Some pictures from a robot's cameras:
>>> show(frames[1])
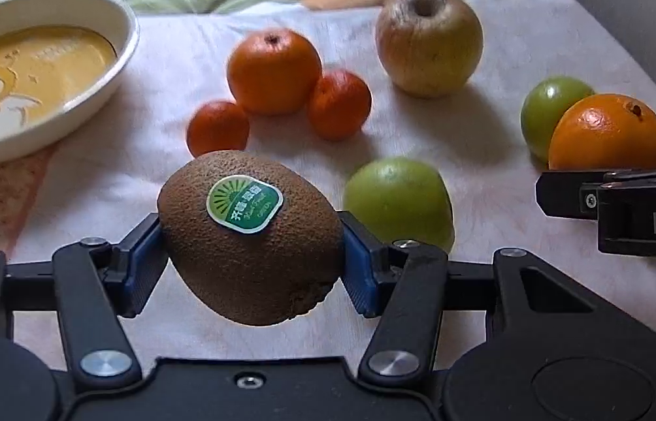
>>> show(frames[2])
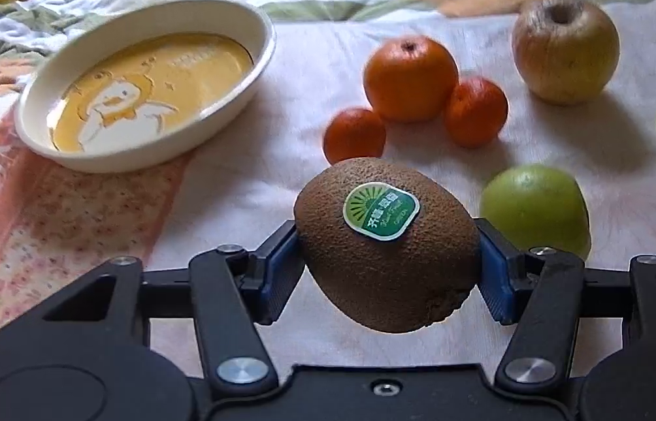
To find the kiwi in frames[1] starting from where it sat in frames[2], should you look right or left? left
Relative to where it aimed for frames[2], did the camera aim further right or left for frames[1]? right
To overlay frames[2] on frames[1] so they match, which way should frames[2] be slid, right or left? left
